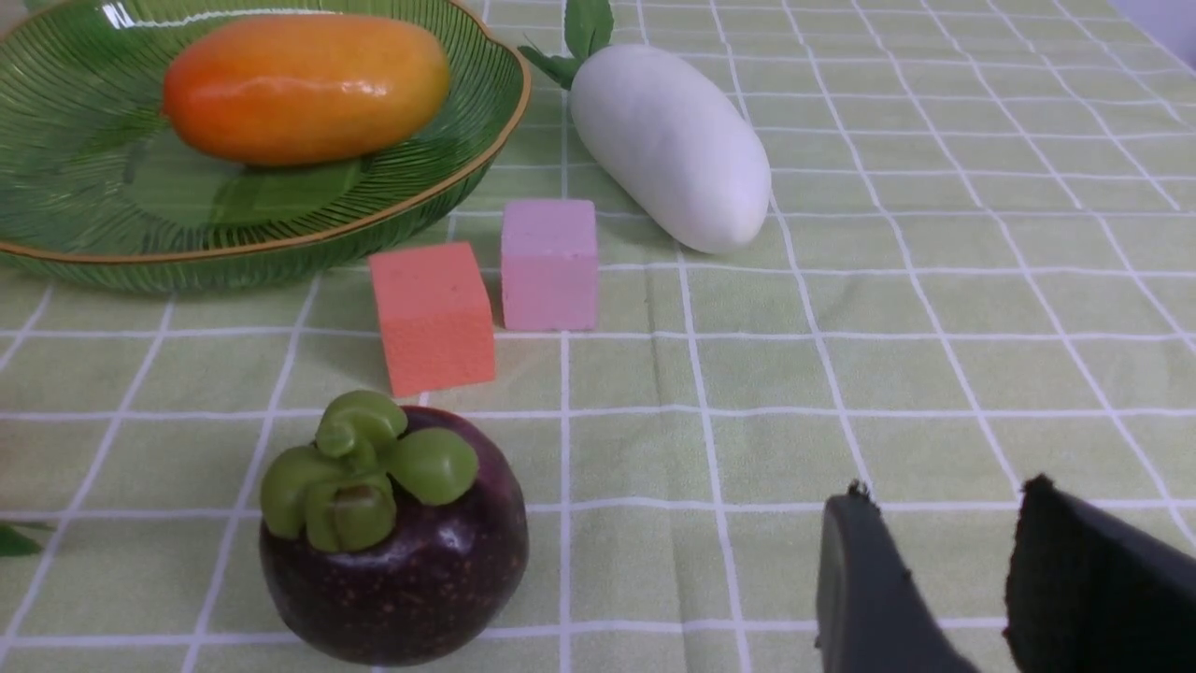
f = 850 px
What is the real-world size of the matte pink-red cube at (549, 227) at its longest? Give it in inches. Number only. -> 1.9
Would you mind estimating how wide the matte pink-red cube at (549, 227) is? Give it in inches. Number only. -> 1.3
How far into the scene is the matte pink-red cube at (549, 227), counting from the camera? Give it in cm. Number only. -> 30.0
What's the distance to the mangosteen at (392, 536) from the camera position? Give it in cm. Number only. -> 18.9
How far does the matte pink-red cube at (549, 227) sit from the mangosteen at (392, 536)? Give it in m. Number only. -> 0.142
